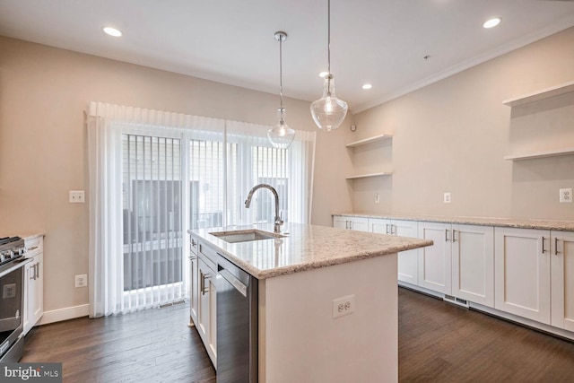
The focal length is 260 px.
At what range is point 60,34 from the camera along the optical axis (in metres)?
2.49

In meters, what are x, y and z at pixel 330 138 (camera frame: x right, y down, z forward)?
(0.74, -0.90, 4.49)

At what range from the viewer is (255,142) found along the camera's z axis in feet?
12.0

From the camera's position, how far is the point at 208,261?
5.94 feet

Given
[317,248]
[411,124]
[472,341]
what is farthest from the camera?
[411,124]

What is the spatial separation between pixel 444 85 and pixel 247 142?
2.65 meters

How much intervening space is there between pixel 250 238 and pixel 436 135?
2.80 meters

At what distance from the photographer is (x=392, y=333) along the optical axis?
4.90 feet

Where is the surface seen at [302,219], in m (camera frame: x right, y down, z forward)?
(0.24, 0.42, 4.02)

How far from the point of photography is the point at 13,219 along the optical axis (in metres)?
2.49

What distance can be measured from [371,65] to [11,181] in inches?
155

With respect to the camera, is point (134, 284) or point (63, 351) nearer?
point (63, 351)

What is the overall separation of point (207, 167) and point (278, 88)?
1.58 m

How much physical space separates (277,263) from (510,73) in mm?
3297

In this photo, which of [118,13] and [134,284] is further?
[134,284]

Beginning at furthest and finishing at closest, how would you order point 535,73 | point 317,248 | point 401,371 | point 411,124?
point 411,124 → point 535,73 → point 401,371 → point 317,248

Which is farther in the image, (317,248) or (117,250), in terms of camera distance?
(117,250)

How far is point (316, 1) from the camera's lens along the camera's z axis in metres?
2.10

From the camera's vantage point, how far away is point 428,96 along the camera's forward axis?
11.7 ft

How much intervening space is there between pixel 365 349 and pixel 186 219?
246 centimetres

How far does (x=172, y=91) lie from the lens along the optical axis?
3211 mm

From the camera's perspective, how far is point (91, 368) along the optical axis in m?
1.89

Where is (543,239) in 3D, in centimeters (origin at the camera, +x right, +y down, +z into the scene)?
(217, 40, 223)
